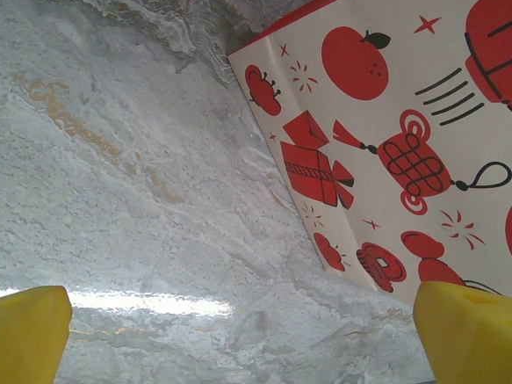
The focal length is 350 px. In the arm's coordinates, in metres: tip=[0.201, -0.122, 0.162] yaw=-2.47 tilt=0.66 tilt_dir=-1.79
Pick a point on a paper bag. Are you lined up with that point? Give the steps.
Paper bag: at (389, 138)
Going straight down, the gripper lands at: (120, 217)
Offset right in the image ≈ 0.111 m
Offset up in the image ≈ 0.048 m
Image right, in the arm's axes = (cos(yaw), sin(yaw)) = (cos(-2.47), sin(-2.47)) = (-0.783, -0.622)
Image up, in the arm's axes = (-sin(yaw), cos(yaw)) = (0.622, -0.783)
Move = offset right * image right + offset up * image up = 0.111 * (-0.783, -0.622) + 0.048 * (0.622, -0.783) = (-0.057, -0.107) m
Target = tip + move = (0.201, -0.122) + (-0.057, -0.107) = (0.144, -0.229) m
Distance to move = sqrt((-0.057)^2 + (-0.107)^2) = 0.121 m
Lined up (within 0.02 m)? 0.121 >= 0.02, so no
